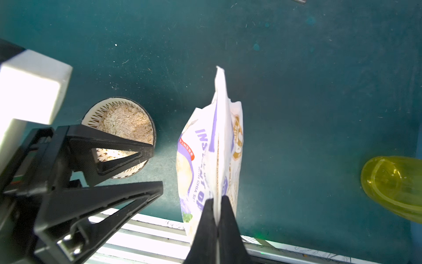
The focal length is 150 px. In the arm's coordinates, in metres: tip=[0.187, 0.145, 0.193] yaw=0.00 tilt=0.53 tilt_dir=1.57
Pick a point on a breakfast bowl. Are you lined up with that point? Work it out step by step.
Breakfast bowl: at (90, 120)
Going straight down, the gripper lands at: (211, 162)
Gap right in the picture ≈ -0.188 m
Gap up in the picture ≈ 0.066 m
Picture right, in the arm's axes = (cos(yaw), sin(yaw)) = (cos(0.00), sin(0.00)) = (1.000, 0.000)
Picture up, in the arm's axes = (-sin(yaw), cos(yaw)) = (0.000, 1.000)
Move = gap right * picture right + gap up * picture up = -0.188 * (1.000, 0.000) + 0.066 * (0.000, 1.000) = (-0.188, 0.066) m
New position = tip + move = (0.187, 0.145) + (-0.188, 0.066) = (-0.001, 0.211) m
Distance to move = sqrt((-0.188)^2 + 0.066^2) = 0.199 m
Lined up (within 0.02 m)? 0.199 >= 0.02, so no
